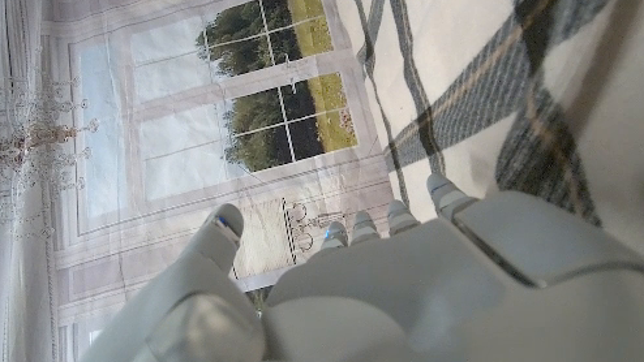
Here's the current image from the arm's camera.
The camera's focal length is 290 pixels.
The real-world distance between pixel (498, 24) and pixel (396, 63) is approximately 183 mm.
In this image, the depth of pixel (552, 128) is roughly 110 mm.
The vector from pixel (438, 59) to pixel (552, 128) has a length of 130 mm.
